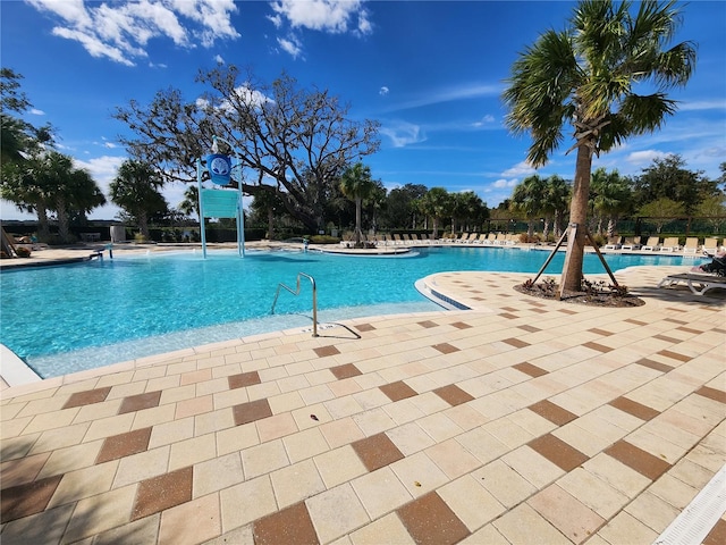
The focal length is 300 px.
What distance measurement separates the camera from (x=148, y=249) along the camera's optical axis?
2033 cm

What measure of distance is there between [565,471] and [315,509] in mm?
1560

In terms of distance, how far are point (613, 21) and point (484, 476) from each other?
770 cm

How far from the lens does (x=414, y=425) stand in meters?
2.36

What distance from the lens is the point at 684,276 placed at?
7.70 m

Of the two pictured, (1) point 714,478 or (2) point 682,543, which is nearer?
(2) point 682,543

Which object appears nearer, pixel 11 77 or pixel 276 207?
pixel 11 77

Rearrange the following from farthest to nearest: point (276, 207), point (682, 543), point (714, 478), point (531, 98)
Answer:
1. point (276, 207)
2. point (531, 98)
3. point (714, 478)
4. point (682, 543)

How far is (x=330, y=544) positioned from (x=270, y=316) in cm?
527

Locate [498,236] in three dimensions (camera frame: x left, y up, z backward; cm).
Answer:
(-1326, 350, -2969)

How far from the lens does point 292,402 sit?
2.63 m

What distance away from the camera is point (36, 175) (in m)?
18.8

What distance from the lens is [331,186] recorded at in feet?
107

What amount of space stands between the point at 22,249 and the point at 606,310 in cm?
2234

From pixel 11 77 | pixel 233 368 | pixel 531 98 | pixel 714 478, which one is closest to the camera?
pixel 714 478

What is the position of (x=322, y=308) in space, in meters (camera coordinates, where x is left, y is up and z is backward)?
(0.96, -0.85, -7.21)

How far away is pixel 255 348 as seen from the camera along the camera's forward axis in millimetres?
3783

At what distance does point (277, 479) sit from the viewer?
1823mm

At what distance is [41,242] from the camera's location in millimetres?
20891

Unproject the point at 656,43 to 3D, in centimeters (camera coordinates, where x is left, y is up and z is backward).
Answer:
(-527, 411, -545)

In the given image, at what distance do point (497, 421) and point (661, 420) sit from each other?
53.4 inches

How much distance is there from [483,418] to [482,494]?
2.52 feet

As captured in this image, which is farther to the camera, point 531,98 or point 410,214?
point 410,214
